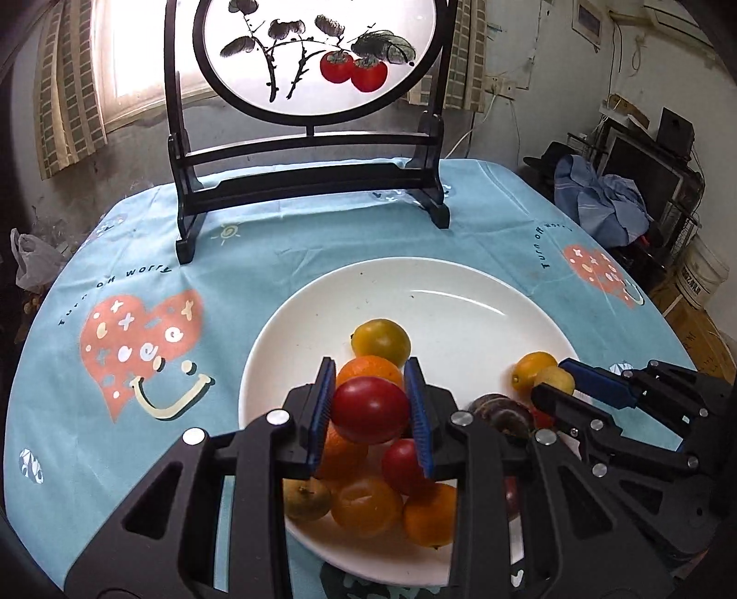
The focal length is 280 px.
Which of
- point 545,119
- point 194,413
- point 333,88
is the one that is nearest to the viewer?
point 194,413

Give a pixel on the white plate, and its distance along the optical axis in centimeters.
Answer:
(461, 300), 25.5 centimeters

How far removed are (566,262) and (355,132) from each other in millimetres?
336

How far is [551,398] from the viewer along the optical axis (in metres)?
0.124

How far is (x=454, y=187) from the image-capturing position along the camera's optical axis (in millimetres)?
471

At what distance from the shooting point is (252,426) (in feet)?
0.230

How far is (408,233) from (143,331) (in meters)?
0.321

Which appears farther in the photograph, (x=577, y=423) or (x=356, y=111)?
(x=356, y=111)

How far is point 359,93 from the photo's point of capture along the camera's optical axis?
0.277 metres

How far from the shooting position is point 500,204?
426 millimetres

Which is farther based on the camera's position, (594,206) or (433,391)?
(594,206)

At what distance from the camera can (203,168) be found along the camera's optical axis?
780mm

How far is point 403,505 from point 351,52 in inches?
16.09

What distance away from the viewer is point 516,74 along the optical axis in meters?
0.795

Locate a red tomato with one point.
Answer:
(371,409)

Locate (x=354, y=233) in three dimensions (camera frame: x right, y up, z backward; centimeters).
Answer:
(-1.6, 7.0, -33.4)

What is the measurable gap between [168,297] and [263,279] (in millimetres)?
106

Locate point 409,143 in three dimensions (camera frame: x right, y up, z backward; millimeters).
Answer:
(56, 204, -349)

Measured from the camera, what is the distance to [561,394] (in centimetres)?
11.7
